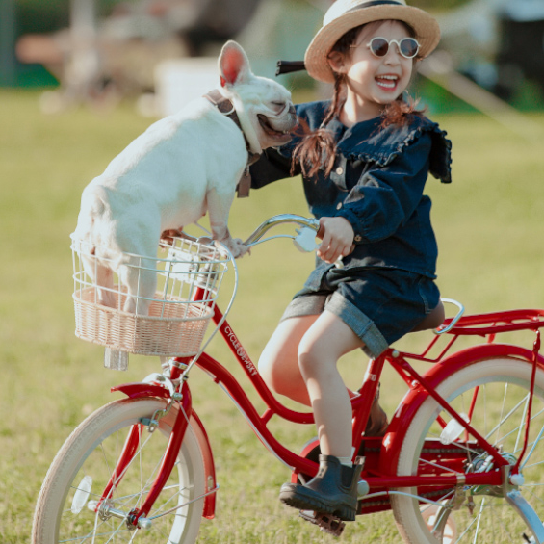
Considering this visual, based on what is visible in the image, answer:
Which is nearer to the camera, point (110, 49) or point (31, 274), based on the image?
point (31, 274)

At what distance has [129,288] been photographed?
18.1 ft

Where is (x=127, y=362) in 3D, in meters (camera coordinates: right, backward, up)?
(-0.40, -5.88, -0.25)

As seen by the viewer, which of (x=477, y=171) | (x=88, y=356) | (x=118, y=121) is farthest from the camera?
(x=118, y=121)

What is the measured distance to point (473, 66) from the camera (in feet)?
141

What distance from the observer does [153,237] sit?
5534mm

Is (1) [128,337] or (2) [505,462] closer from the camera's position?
(1) [128,337]

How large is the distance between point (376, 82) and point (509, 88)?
118ft

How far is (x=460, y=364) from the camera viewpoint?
22.4 ft

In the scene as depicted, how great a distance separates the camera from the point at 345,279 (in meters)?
6.51

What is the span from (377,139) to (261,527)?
6.88 feet

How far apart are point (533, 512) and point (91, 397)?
15.0 ft

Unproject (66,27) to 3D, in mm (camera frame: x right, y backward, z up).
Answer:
(-5604, -57922, 6683)

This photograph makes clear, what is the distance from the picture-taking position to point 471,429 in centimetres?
686

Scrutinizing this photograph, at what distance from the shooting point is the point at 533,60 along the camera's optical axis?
4248 centimetres

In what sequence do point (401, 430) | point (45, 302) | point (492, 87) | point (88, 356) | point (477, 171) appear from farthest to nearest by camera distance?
point (492, 87) > point (477, 171) > point (45, 302) > point (88, 356) > point (401, 430)

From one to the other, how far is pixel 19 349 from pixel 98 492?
4.53m

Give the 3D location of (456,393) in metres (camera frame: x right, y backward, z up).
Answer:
(0.60, -6.87, -0.39)

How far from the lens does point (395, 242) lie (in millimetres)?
6484

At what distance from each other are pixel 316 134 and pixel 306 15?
32699 mm

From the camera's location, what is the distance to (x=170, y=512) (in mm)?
6376

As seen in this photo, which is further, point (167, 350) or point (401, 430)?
point (401, 430)

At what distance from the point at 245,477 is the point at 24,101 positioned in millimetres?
32884
